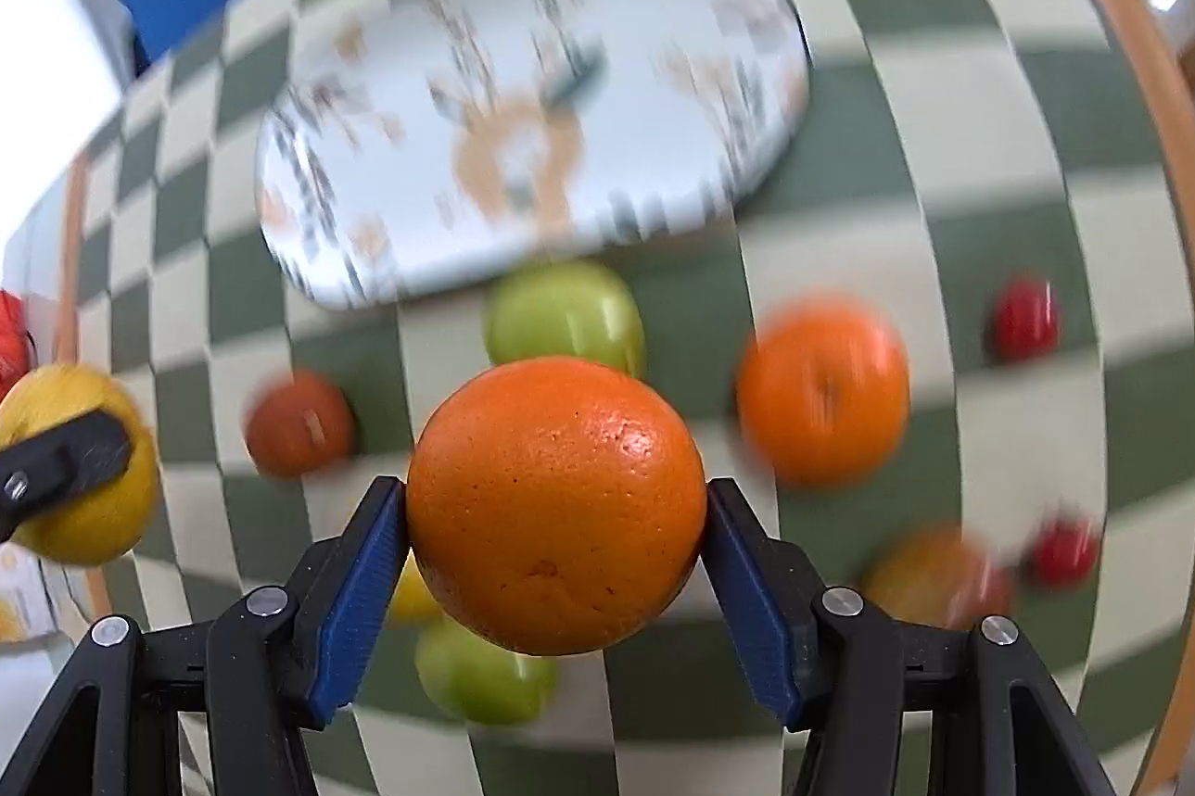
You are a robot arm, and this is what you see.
Q1. In a mirror-image copy of the picture, is the larger orange at (553, 482) farther right than the yellow fruit at (95, 528)? Return JSON.
A1. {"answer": "no"}

Q2. If a plate must go to the right of both the larger orange at (553, 482) and the yellow fruit at (95, 528) in the image, which one must it go beside, the yellow fruit at (95, 528) or the larger orange at (553, 482)? Return JSON.
A2. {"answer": "the larger orange"}

